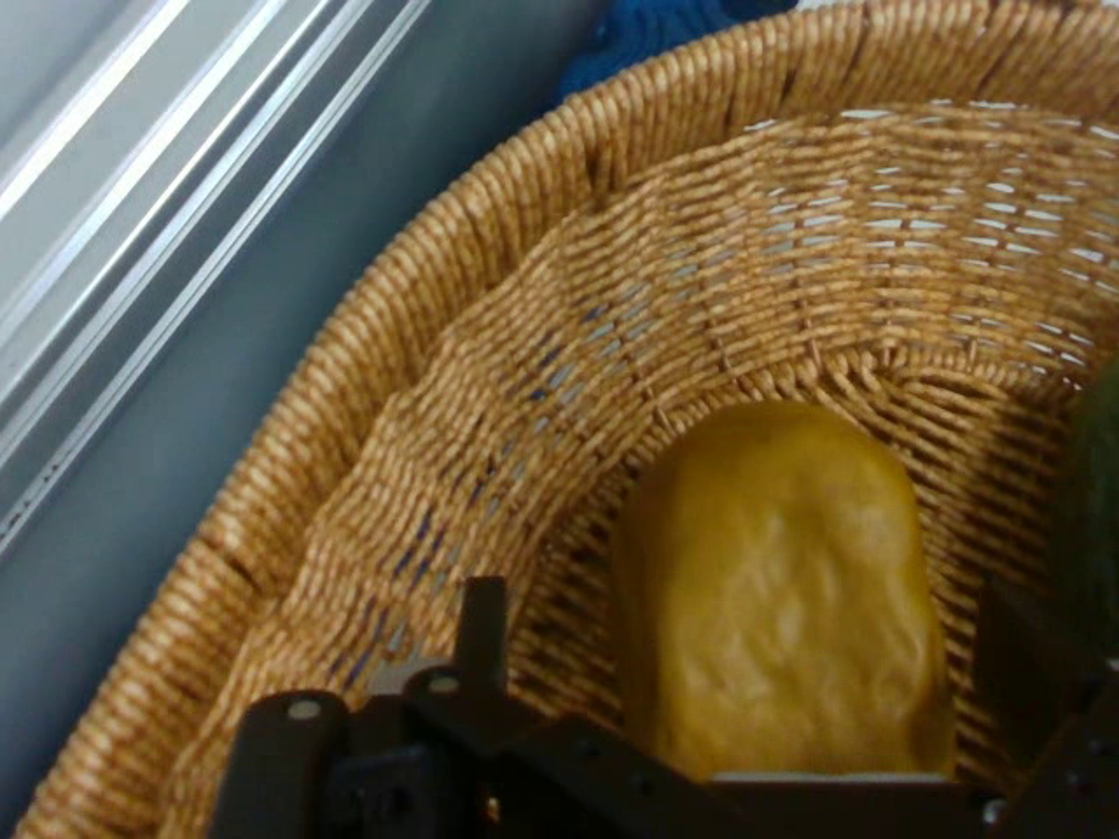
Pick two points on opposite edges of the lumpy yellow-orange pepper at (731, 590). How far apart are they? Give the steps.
Physical size ~ 5.5 cm
Opposite edges: (613, 594), (931, 585)
Size in the image = sqrt((931 - 613)**2 + (594 - 585)**2) = 318 px
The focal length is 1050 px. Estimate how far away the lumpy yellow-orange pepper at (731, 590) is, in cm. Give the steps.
Distance from the camera = focal length * physical size / size in the image = 1050 * 5.5 / 318 = 18.2 cm
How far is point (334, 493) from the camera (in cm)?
18.4
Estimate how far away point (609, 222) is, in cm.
20.7
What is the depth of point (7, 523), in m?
0.336
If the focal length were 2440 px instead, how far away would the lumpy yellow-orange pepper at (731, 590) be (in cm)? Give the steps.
Distance from the camera = focal length * physical size / size in the image = 2440 * 5.5 / 318 = 42.2 cm
